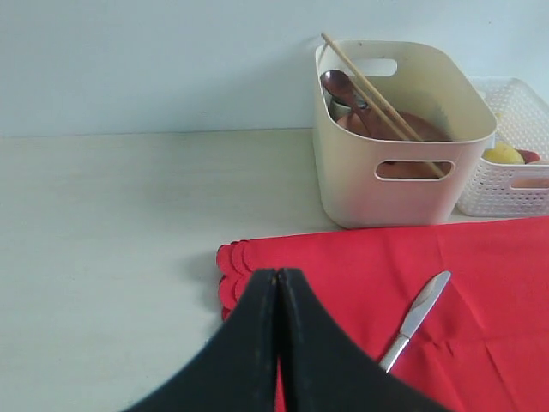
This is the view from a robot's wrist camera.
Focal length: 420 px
| lateral correction for the cloth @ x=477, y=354 | Right by 18.4 cm |
| lateral correction for the knife | Right by 16.1 cm |
| Cam view up-or-down from the tool axis for the cloth | Down |
